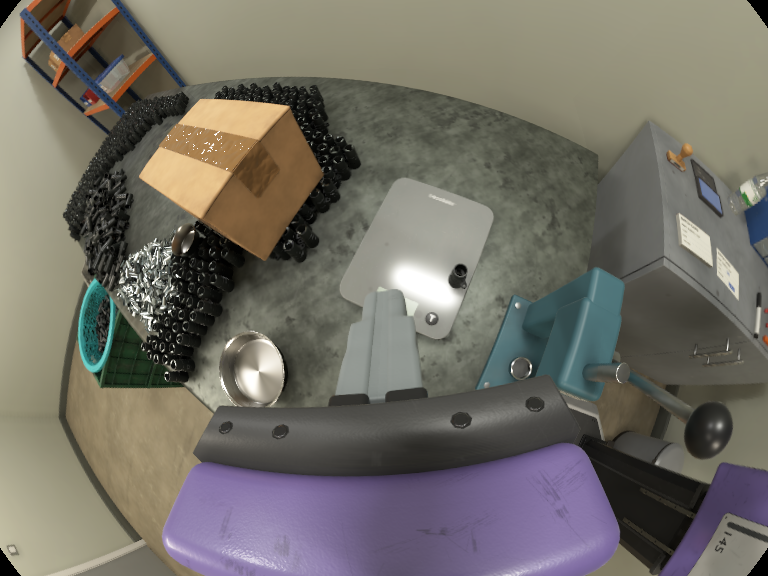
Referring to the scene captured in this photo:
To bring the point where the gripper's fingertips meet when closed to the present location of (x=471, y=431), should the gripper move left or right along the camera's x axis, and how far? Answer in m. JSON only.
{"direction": "right", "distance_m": 0.016}

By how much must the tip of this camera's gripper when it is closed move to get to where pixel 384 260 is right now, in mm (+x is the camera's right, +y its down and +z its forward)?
(-1, -53, 246)

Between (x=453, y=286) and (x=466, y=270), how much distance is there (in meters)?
0.041

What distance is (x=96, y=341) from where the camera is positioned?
2.782 ft

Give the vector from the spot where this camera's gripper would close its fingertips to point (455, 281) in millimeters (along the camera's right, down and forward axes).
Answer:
(90, -22, 198)

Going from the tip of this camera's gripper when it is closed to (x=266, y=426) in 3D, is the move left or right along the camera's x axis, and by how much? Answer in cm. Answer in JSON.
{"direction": "left", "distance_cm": 3.2}

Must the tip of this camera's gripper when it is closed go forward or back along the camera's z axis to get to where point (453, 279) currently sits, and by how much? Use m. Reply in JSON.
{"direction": "forward", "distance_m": 0.196}

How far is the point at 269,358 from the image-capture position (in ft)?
1.284

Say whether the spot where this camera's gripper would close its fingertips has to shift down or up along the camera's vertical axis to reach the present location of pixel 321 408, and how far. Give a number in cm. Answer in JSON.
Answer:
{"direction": "down", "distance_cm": 1.7}

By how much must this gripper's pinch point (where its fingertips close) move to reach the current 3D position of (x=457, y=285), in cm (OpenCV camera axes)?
(9.5, -1.7, 20.9)

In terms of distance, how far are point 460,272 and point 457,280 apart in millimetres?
15

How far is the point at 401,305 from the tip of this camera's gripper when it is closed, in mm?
25

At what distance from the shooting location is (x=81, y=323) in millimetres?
787

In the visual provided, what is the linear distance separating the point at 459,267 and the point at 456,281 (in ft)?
0.060

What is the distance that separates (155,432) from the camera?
1.201 metres

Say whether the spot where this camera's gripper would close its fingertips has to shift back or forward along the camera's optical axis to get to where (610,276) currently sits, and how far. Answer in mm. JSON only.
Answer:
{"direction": "forward", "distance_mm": 34}

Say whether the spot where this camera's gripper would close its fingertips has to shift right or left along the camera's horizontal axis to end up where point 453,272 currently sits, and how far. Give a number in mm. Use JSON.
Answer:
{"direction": "right", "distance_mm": 83}

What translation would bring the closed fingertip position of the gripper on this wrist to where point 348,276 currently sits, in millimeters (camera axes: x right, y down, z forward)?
(-53, -30, 247)

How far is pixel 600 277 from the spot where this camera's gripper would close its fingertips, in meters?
0.186

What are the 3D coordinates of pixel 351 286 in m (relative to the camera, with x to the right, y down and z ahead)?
(-0.046, -0.002, 0.396)
